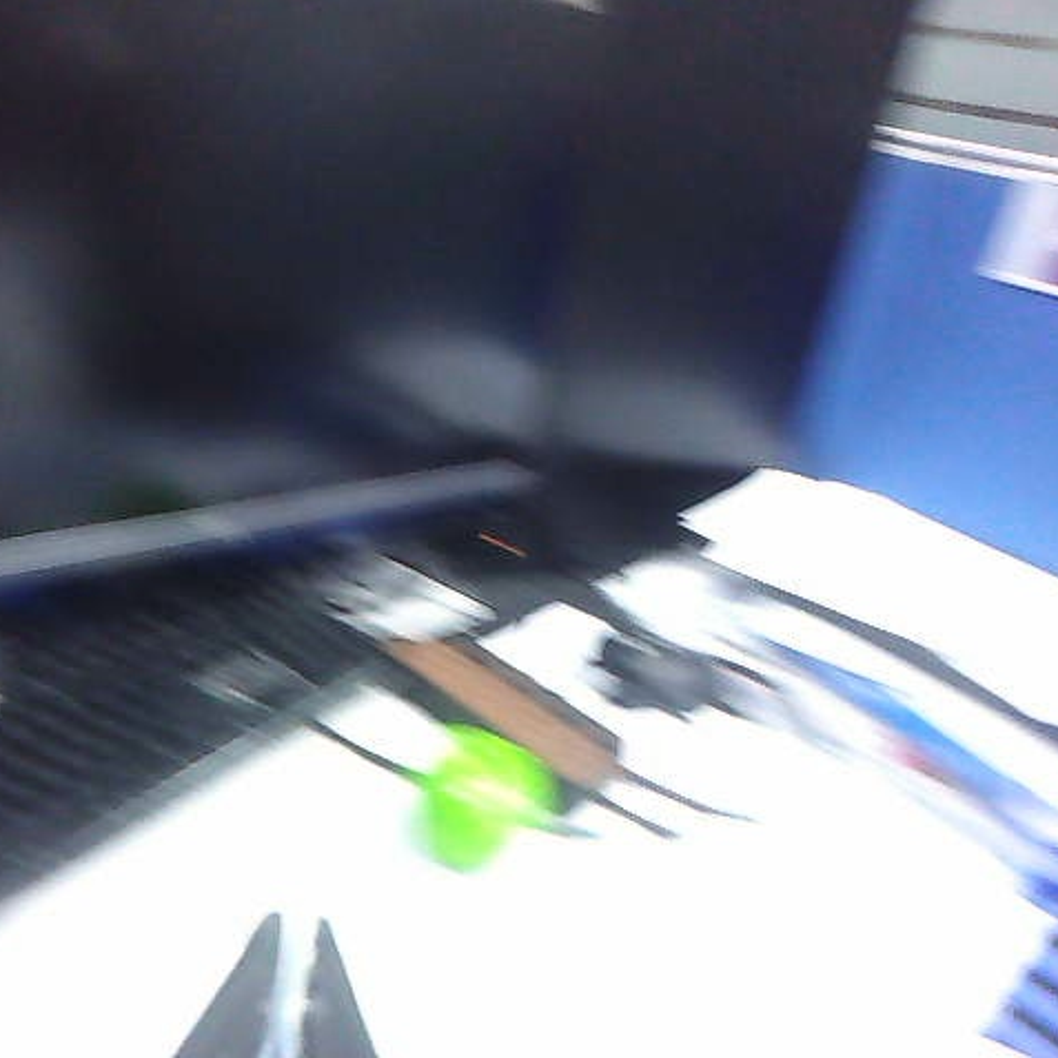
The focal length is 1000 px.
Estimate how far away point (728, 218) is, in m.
0.85
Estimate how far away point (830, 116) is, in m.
0.88
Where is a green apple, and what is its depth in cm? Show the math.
Pixel: (486, 797)
Edges: (434, 859), (522, 748)
Span in the image = sqrt((522 - 434)^2 + (859 - 748)^2) = 142 px
Actual span ≈ 8.6 cm
Depth = focal length * actual span / span in the image = 1000 * 8.6 / 142 = 60.6 cm
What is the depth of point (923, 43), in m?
0.92
